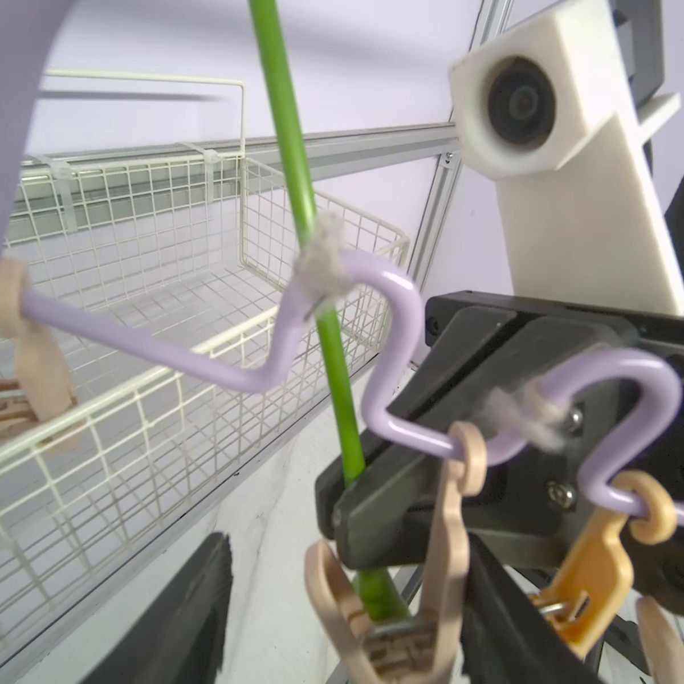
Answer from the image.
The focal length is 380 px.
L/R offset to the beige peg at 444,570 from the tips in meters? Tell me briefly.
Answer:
Probably 0.020 m right.
